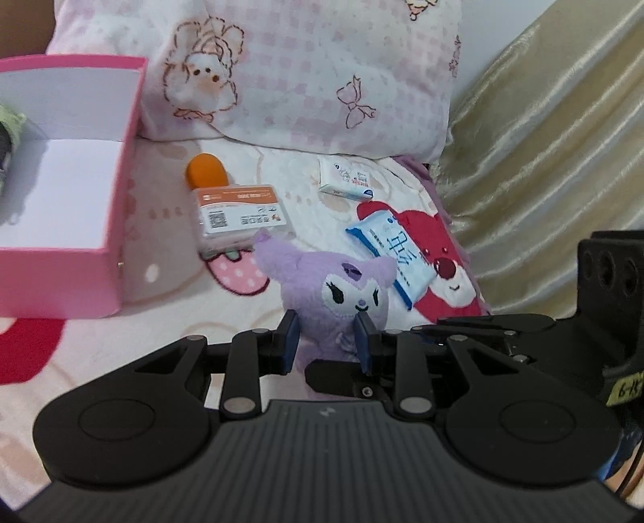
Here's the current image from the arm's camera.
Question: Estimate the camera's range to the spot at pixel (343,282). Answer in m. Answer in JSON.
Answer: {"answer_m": 0.161}

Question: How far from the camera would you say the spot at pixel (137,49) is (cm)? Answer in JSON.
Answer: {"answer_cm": 21.2}

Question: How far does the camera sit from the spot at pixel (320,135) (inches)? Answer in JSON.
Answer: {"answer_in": 15.7}

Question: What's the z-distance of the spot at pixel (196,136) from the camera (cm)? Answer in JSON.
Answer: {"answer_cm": 31.5}

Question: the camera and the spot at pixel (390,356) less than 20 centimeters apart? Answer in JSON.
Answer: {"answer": true}

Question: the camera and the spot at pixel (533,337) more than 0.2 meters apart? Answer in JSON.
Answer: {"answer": false}

